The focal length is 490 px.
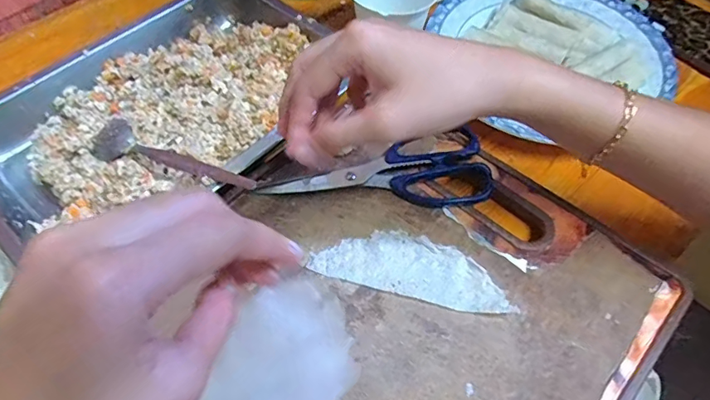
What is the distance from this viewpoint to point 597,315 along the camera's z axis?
322 millimetres

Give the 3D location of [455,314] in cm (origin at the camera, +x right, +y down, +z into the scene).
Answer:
(6.7, 7.7, 32.5)

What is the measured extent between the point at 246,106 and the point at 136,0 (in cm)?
24.0

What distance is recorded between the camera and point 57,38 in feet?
1.618

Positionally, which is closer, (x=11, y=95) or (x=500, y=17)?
(x=11, y=95)

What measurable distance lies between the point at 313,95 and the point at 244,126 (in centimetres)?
14.9

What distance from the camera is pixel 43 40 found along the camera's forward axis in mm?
495

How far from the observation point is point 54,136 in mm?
404

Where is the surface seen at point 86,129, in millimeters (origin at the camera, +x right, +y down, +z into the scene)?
(-231, -61, 419)

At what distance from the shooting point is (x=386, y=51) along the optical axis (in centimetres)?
24.5

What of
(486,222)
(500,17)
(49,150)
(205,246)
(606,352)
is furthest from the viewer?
(500,17)

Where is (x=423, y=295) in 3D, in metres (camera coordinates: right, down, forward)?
(0.047, 0.065, 0.331)

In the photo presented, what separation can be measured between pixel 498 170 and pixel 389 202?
9.3 centimetres

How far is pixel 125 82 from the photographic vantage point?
0.443 meters

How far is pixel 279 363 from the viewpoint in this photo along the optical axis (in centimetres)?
22.7

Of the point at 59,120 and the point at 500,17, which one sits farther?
the point at 500,17

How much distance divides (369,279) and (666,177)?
0.622 feet

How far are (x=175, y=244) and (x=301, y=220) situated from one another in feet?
0.738

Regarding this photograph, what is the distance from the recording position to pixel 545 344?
31.3 centimetres

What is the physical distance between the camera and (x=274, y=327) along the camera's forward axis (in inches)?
8.70

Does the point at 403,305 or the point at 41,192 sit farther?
the point at 41,192

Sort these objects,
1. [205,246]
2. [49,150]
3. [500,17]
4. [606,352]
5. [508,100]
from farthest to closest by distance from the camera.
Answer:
[500,17], [49,150], [606,352], [508,100], [205,246]
